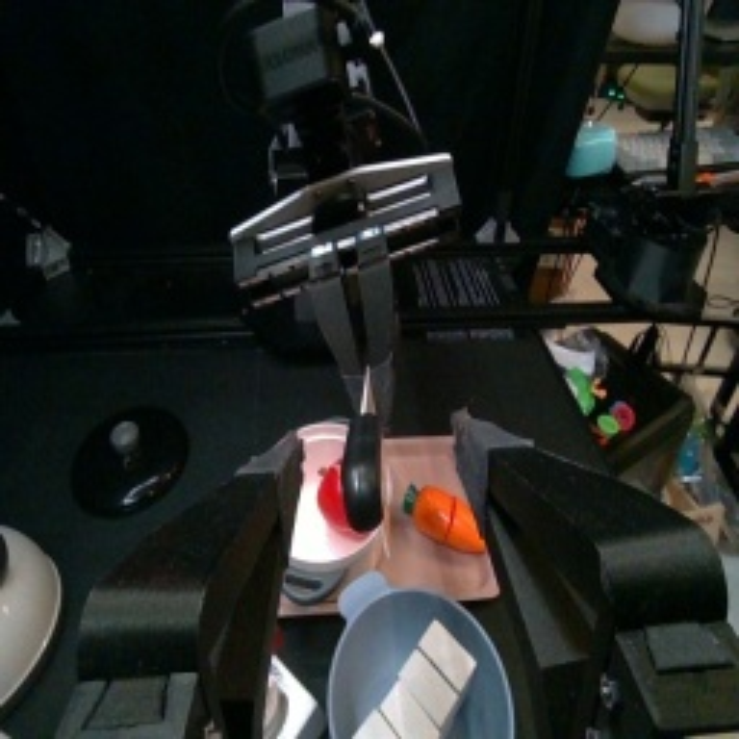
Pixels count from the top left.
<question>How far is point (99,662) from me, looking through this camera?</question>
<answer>Point (99,662) sits about 6.8 cm away.</answer>
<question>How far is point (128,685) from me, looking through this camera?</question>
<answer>Point (128,685) sits about 6.8 cm away.</answer>
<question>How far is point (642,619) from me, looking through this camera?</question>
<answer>Point (642,619) sits about 7.1 cm away.</answer>
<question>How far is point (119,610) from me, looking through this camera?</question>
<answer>Point (119,610) sits about 7.0 cm away.</answer>
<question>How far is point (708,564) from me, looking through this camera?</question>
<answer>Point (708,564) sits about 7.2 cm away.</answer>
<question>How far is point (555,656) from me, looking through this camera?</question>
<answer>Point (555,656) sits about 10.1 cm away.</answer>
